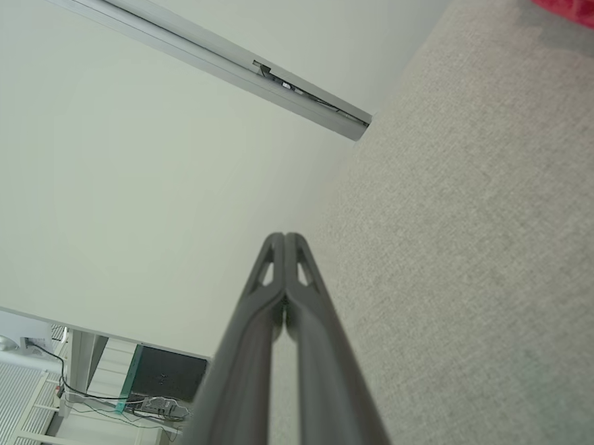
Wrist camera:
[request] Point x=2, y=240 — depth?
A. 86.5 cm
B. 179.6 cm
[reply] A. 86.5 cm
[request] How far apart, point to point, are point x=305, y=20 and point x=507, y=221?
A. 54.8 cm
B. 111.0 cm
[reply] A. 54.8 cm
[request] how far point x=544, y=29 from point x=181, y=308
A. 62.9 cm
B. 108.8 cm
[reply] B. 108.8 cm
